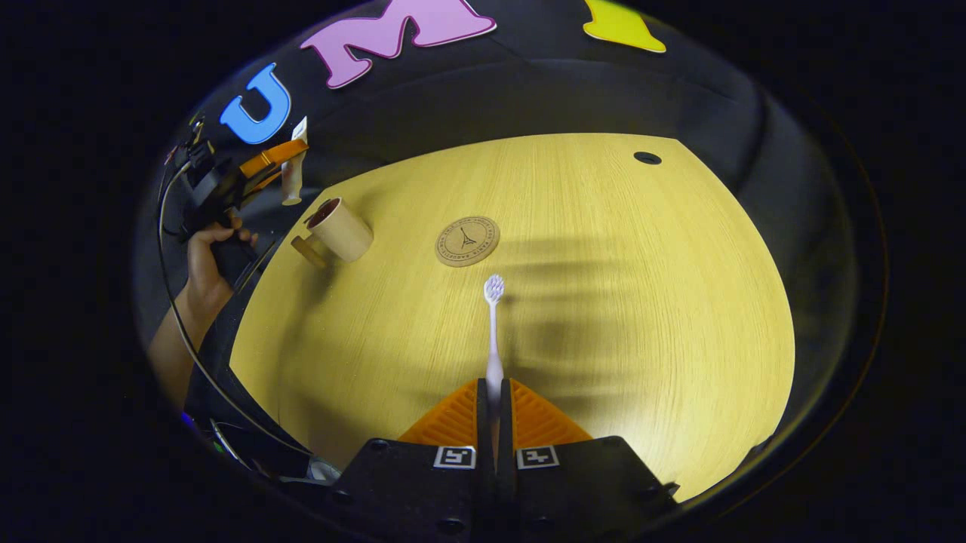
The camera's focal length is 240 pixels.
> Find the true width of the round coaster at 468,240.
93 millimeters
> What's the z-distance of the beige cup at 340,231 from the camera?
329 millimeters
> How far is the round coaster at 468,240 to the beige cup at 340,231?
206 millimeters
